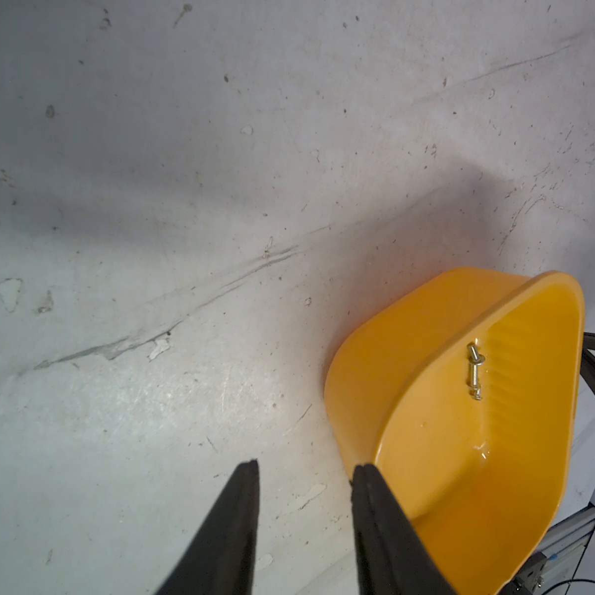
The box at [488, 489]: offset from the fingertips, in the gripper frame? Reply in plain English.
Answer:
The fingertips will meet the box at [488, 489] after a gripper-frame move of 16.1 centimetres to the right, 19.6 centimetres down and 13.2 centimetres forward.
